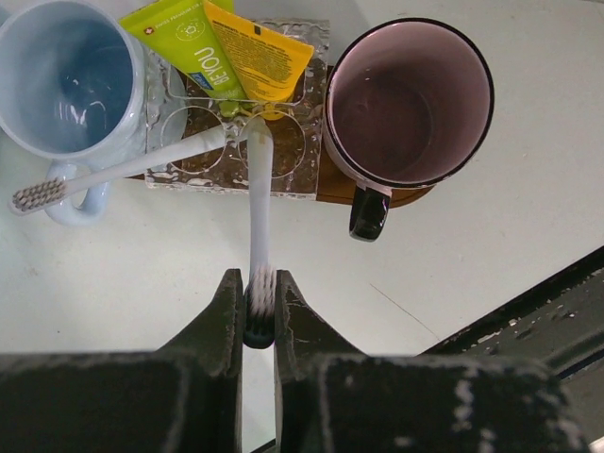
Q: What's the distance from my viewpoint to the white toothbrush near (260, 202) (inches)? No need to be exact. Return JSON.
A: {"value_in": 5}
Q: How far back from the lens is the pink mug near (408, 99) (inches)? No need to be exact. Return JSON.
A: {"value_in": 12}
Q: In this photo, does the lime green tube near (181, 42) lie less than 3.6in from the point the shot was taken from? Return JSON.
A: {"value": false}
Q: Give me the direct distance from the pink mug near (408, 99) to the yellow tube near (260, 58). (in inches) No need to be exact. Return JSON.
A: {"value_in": 6}
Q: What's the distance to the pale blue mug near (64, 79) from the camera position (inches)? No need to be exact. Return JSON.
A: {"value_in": 11}
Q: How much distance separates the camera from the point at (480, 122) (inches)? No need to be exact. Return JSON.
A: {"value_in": 9}
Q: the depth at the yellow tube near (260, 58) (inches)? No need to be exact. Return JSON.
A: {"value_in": 7}
